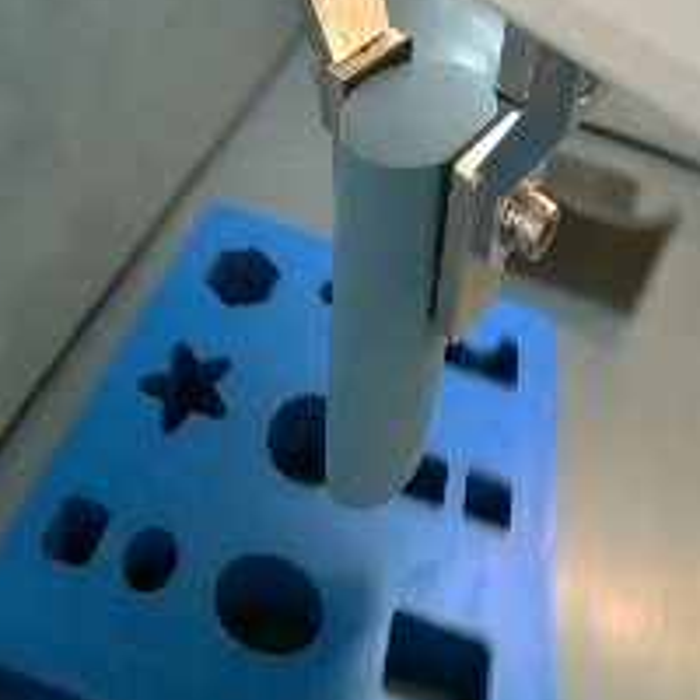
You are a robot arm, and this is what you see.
The spot at pixel (281, 677) is how far from the camera, in m? 0.208m
The spot at pixel (582, 187): how much farther than the spot at pixel (432, 362), in m? 0.313m
Give the depth of the spot at pixel (36, 211) relative to the camera. Measure in m. 0.342m
